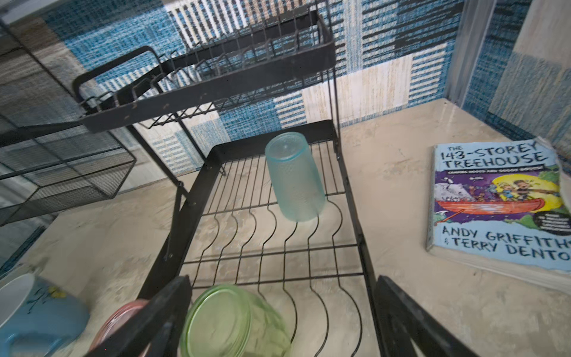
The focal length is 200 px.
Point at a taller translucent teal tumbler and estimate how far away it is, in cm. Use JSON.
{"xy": [292, 167], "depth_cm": 26.3}
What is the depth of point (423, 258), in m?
0.262
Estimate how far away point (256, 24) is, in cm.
39.5
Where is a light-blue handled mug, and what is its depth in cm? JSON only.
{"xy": [44, 316], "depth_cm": 27.9}
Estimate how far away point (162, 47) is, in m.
0.409
